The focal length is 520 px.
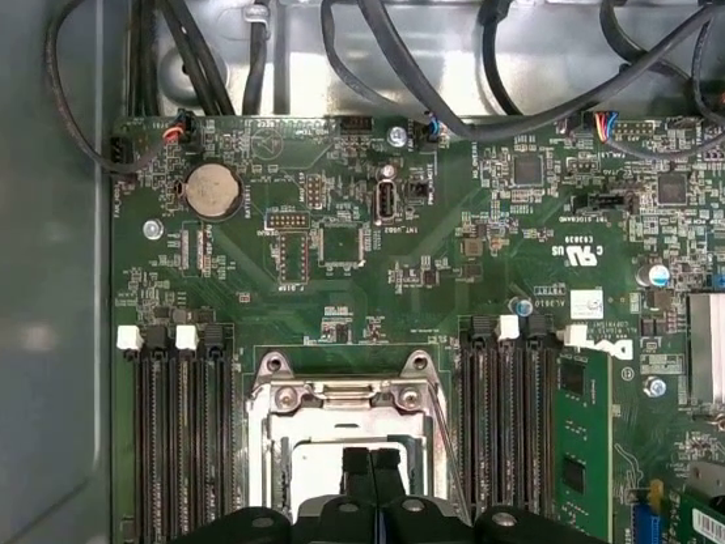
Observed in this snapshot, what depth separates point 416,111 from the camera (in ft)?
0.69

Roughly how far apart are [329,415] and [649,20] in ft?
0.70

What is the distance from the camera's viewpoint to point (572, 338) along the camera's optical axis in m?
0.18

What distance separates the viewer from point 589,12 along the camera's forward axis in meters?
0.23

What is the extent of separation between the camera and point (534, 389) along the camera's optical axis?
7.86 inches

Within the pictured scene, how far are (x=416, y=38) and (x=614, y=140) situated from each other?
9.0 cm

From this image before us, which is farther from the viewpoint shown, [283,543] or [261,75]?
[261,75]

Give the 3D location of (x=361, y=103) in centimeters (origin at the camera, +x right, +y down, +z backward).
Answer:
(0.0, -7.0, -21.6)

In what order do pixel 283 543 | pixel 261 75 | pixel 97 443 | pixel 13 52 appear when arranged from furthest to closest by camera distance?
pixel 261 75, pixel 97 443, pixel 13 52, pixel 283 543

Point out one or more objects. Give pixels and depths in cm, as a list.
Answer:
- green motherboard (475, 251): 20.2 cm

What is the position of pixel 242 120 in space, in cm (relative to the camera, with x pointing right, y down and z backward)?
(-4.7, -5.9, -20.0)

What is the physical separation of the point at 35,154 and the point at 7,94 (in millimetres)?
19

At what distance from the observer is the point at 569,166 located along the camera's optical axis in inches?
8.17

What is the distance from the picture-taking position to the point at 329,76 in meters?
0.22

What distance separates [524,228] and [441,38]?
0.09 meters

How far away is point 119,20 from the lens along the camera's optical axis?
0.20 m

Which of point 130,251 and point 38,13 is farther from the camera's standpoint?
point 130,251

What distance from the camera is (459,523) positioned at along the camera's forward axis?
10.7 cm
